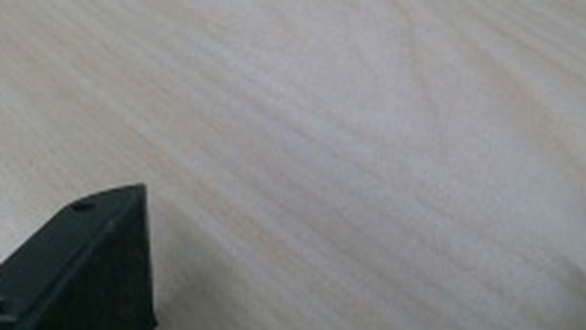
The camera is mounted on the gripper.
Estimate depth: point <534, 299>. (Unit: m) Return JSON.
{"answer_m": 0.103}
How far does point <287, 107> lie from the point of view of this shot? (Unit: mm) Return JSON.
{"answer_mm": 125}
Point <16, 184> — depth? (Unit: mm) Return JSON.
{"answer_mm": 119}
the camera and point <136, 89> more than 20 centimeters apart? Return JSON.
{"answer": false}
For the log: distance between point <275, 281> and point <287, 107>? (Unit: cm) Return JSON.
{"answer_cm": 3.5}
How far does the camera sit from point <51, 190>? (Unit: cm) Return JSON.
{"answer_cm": 11.8}
